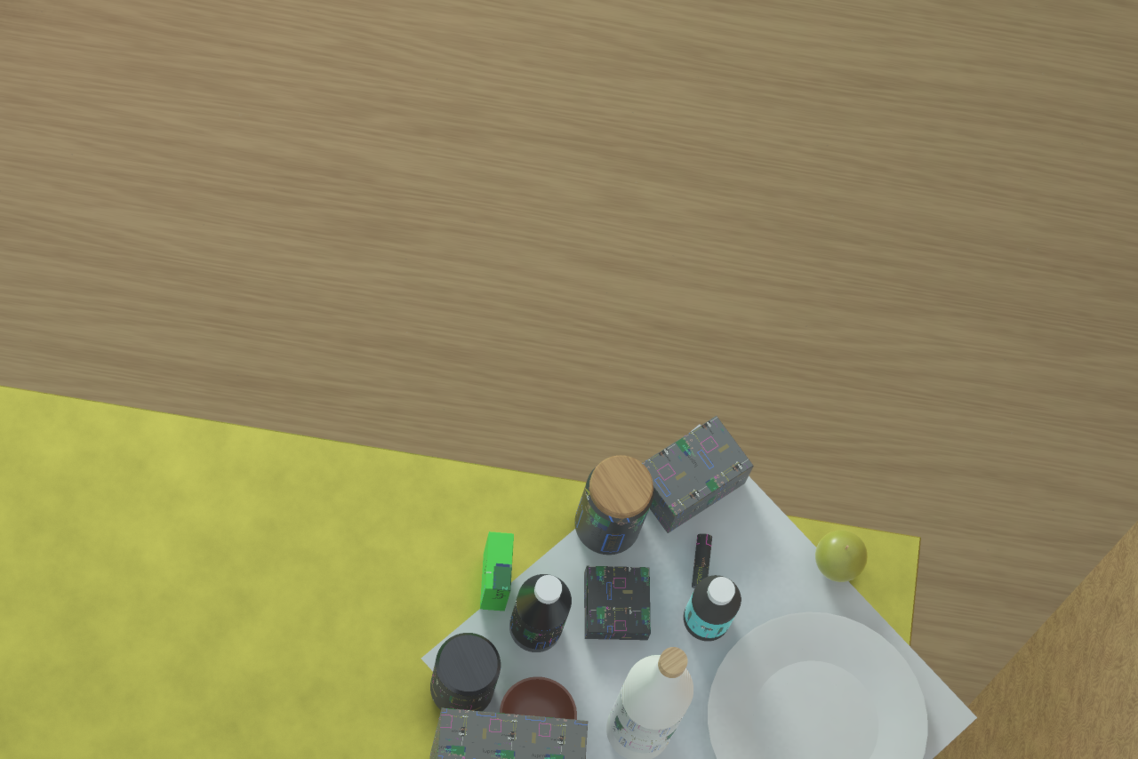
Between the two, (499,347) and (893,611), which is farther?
(499,347)

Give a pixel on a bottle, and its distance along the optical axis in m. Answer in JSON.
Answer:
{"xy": [650, 705], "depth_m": 3.207}

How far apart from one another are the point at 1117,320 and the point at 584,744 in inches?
71.03

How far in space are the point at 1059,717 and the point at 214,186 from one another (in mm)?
1682

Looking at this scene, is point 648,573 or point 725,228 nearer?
point 648,573

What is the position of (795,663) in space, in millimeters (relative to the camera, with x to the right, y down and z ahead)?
(267, 335, 3454)

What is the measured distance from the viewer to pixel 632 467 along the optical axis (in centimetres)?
336.6

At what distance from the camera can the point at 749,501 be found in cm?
352.5

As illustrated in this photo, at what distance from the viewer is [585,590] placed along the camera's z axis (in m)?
3.448

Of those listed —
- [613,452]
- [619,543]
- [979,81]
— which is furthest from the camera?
[979,81]

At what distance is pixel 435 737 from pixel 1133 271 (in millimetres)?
1880

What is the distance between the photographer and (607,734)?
3.398 metres

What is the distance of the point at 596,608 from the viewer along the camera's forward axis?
3.427 meters

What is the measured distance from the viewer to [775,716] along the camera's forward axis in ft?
11.248

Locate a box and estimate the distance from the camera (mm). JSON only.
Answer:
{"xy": [617, 603], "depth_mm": 3432}

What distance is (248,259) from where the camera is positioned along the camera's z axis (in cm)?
456.9

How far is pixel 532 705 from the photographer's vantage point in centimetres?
340.3

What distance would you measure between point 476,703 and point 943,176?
1730 mm

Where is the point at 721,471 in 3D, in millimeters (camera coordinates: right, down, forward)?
(180, 109, 3464)
